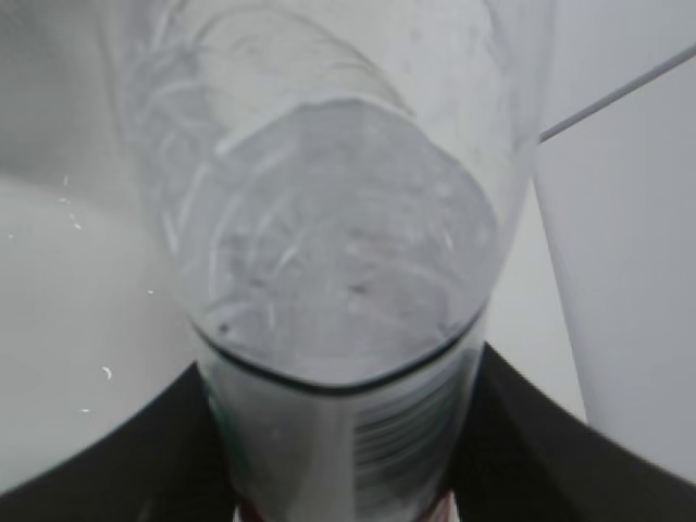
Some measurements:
Depth of the surface at column 604, row 356 minus depth of the surface at column 72, row 248?
Answer: 16.0cm.
depth of the surface at column 492, row 445
Answer: 8.0cm.
From the camera, how far is the surface at column 545, row 40?
Answer: 42.1cm.
in the picture how much farther away the surface at column 609, row 60 is than the surface at column 648, row 278
Answer: 5.5cm.
Between the surface at column 492, row 445 and the surface at column 72, row 248, how far is it?
Answer: 15.6cm.
How far away from the viewer does the surface at column 112, row 247 sit?
Answer: 19.1cm.
